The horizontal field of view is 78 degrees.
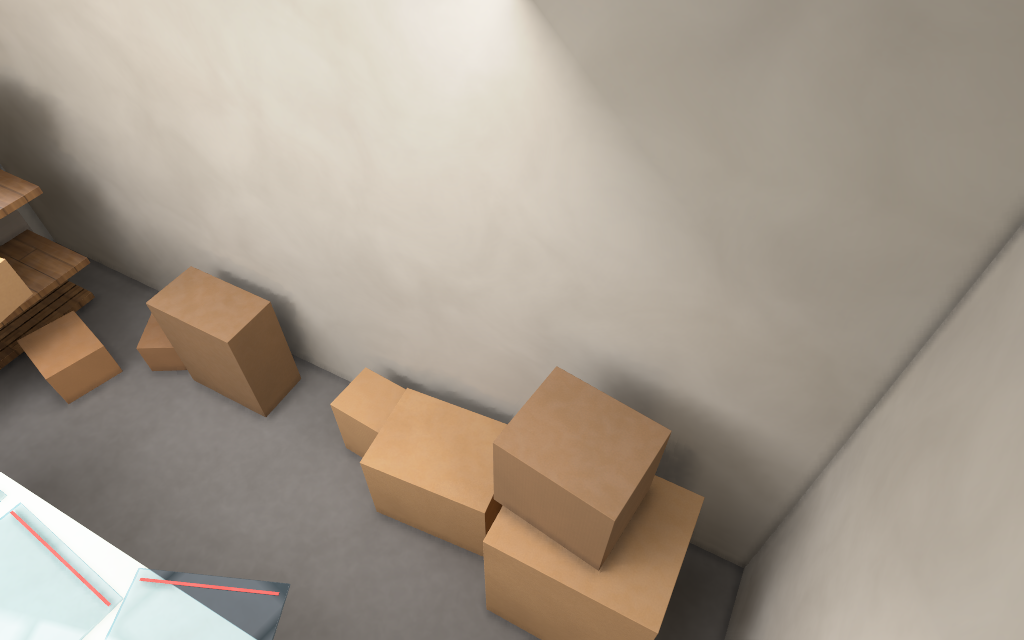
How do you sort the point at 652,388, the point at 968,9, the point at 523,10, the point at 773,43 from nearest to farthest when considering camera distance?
the point at 968,9, the point at 773,43, the point at 523,10, the point at 652,388

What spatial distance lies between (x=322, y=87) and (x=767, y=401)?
1.537 m

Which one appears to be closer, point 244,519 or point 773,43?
point 773,43

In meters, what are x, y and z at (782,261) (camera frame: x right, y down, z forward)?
(0.624, -0.135, 1.468)

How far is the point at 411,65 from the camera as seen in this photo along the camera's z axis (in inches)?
62.49

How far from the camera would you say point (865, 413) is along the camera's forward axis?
5.456ft

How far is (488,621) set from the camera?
93.09 inches

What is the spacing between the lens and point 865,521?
1364 mm

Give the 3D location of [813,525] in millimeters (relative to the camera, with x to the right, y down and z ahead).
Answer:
(833, 568, 1758)

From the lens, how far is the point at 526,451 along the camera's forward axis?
1708 millimetres

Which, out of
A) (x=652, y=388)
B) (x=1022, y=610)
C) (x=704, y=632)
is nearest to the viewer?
(x=1022, y=610)

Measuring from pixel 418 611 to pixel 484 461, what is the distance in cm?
62.8

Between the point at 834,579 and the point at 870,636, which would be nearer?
the point at 870,636

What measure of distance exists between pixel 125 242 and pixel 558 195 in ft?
8.467

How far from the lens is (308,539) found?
255.7cm

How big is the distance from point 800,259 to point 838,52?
0.469 m

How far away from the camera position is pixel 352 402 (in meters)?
2.572

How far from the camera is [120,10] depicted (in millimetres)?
1976

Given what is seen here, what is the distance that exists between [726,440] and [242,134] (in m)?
1.866

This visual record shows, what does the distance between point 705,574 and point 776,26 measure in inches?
80.79

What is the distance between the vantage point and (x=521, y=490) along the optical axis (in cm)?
181.4

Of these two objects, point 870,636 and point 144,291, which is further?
point 144,291

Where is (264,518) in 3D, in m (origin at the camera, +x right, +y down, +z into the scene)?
(-1.016, 0.815, 2.612)
